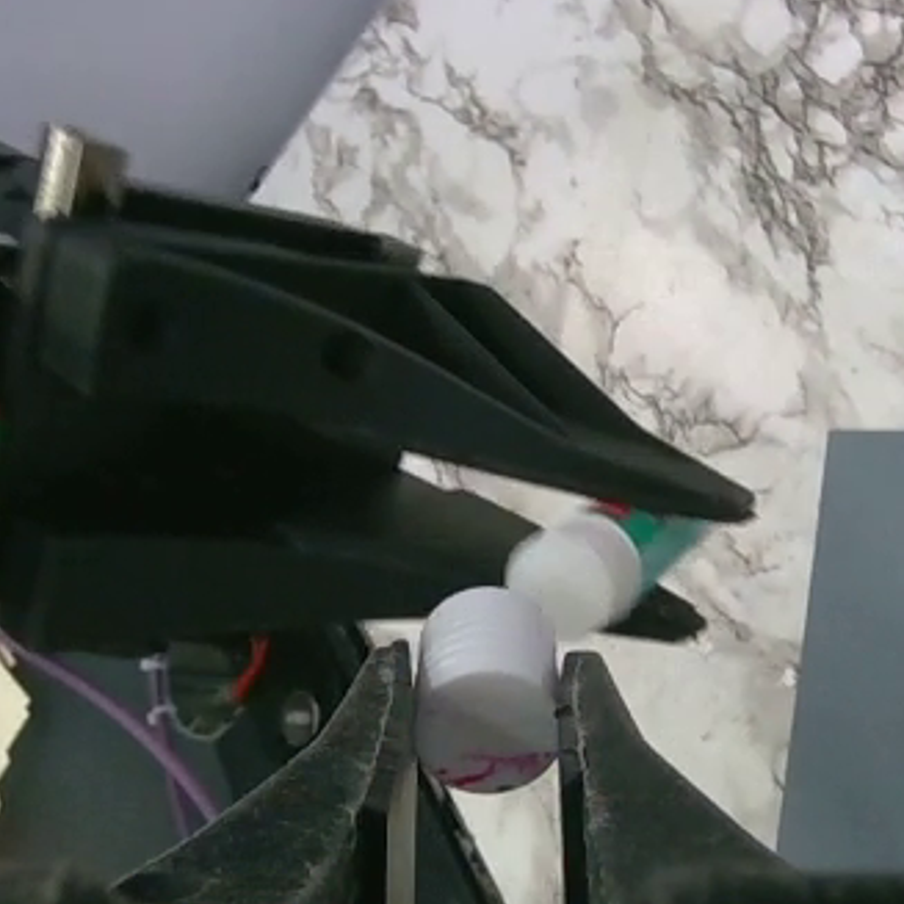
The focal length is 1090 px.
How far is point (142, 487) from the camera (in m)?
0.179
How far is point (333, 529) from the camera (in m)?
0.189
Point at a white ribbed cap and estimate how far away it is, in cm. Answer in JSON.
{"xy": [490, 673], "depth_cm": 13.3}
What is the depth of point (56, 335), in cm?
15.3
